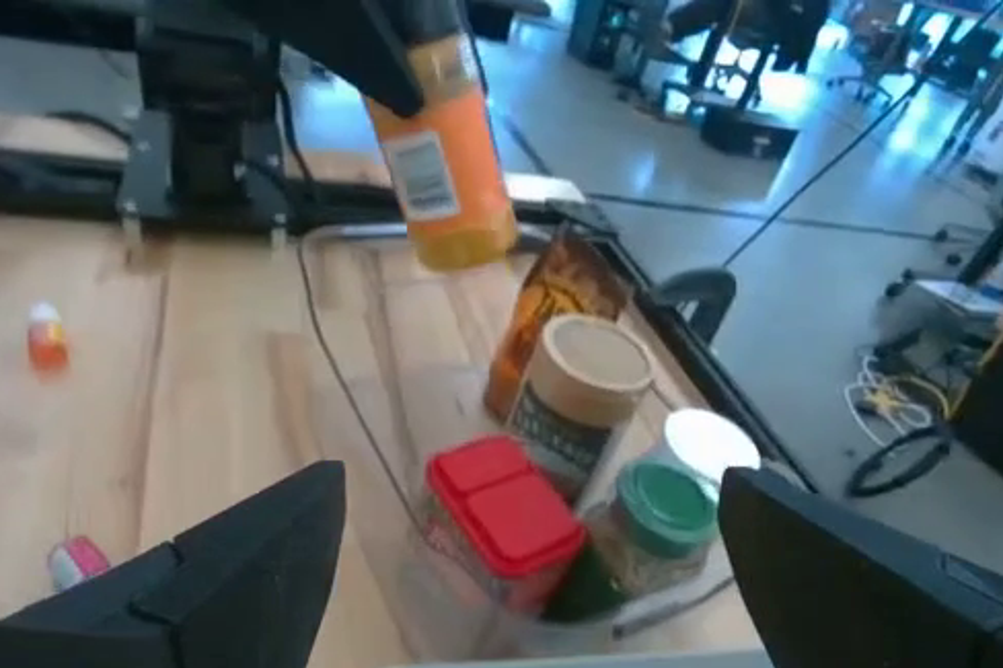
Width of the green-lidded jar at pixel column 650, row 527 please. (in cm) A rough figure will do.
4 centimeters
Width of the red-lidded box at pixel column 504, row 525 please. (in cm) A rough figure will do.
5 centimeters
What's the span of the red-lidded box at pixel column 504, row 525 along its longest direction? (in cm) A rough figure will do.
7 centimeters
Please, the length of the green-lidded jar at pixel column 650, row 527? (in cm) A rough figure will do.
6 centimeters
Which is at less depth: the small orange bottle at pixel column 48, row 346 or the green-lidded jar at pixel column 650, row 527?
the green-lidded jar
